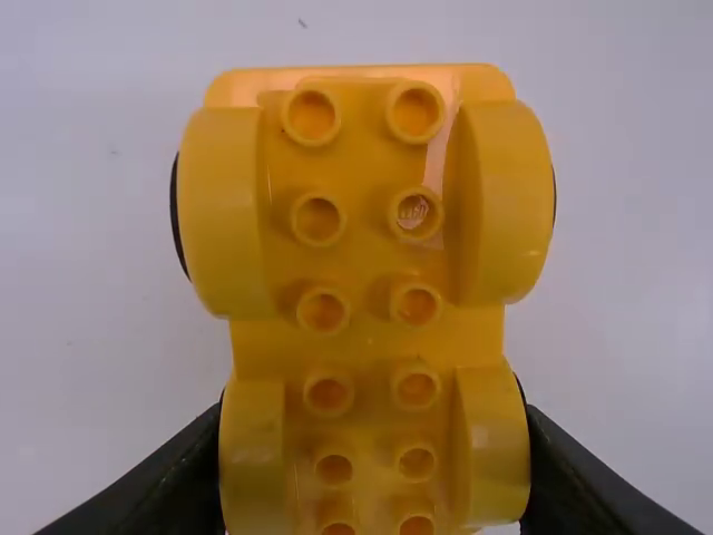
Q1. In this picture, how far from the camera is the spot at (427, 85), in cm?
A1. 6.8 cm

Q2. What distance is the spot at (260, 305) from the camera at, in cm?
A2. 7.0 cm

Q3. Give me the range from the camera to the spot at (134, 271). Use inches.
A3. 6.6 in

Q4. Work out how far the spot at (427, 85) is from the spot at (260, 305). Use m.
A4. 0.044 m

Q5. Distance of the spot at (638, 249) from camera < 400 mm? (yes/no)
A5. yes

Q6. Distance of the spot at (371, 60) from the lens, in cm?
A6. 16.4 cm

